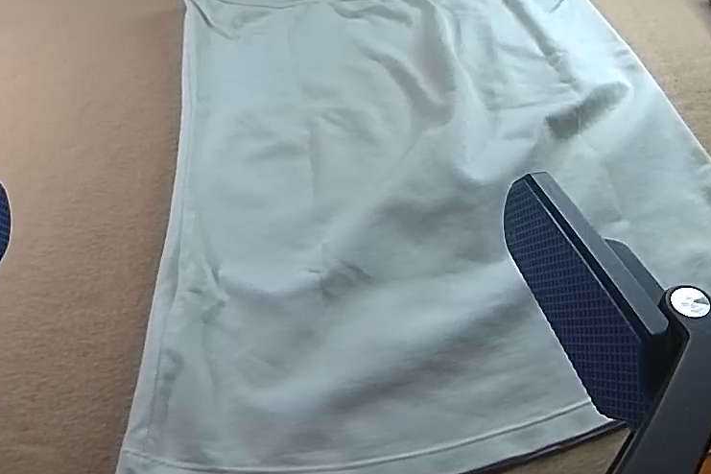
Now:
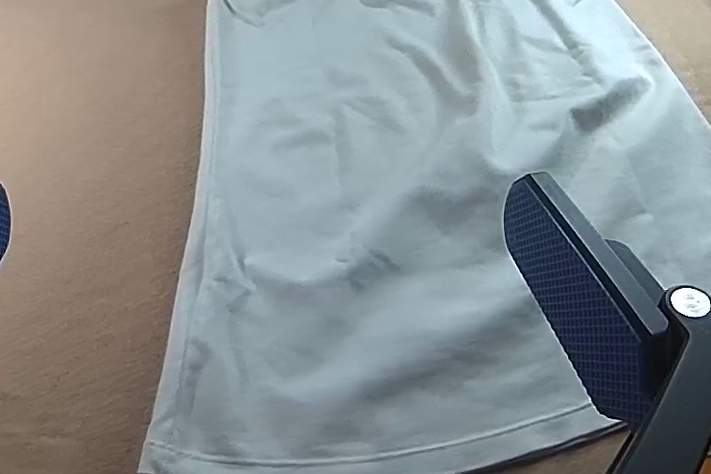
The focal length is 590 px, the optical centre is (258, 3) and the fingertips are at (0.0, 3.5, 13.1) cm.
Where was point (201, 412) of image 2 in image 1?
[175, 421]
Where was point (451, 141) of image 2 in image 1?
[422, 152]
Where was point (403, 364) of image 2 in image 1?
[373, 374]
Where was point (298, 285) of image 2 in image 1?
[270, 296]
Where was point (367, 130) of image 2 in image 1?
[340, 141]
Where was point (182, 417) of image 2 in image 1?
[157, 426]
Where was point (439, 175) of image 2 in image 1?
[411, 185]
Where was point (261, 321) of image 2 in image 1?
[234, 332]
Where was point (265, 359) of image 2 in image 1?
[237, 369]
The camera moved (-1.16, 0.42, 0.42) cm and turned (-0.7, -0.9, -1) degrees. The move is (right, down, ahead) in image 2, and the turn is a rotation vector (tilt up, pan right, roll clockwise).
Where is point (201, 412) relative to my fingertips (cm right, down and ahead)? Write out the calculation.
Same point in image 1: (175, 421)
Lens distortion: too large to triangulate
Depth ≈ 20.3 cm
Right of the camera ≈ -2.3 cm
Down from the camera ≈ 17.1 cm
Offset = (right, down, depth) - fingertips = (-2.3, 17.1, 20.3) - (0.0, 3.5, 13.1) = (-2.3, 13.6, 7.2) cm
Would closing now pinch that exact spot? no
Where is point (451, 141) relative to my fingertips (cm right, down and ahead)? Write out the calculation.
Same point in image 1: (422, 152)
Lens distortion: too large to triangulate
Depth ≈ 32.0 cm
Right of the camera ≈ 11.1 cm
Down from the camera ≈ 8.0 cm
Offset = (right, down, depth) - fingertips = (11.1, 8.0, 32.0) - (0.0, 3.5, 13.1) = (11.1, 4.5, 18.9) cm
Would closing now pinch that exact spot? no
